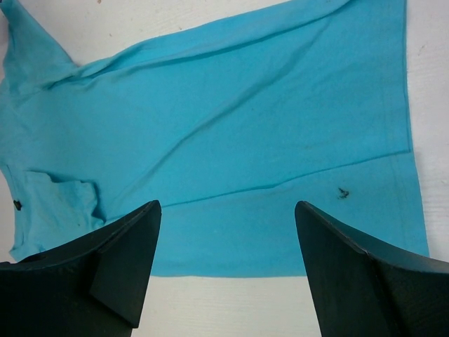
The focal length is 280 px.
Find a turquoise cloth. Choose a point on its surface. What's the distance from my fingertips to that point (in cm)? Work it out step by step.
Where the fingertips would meet: at (227, 206), depth ~ 14.9 cm
Turquoise cloth: at (231, 119), depth ~ 31.7 cm
Forward = object depth - fingertip depth = 31.7 - 14.9 = 16.8 cm
Right of the fingertips ~ 0.3 cm
Down from the fingertips ~ -7.9 cm
Straight-line distance = sqrt(forward**2 + right**2 + down**2) = sqrt(16.8**2 + 0.3**2 + (-7.9)**2) = 18.6 cm
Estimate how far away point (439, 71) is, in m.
0.24
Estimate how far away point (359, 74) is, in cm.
26.3
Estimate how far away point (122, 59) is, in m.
0.36
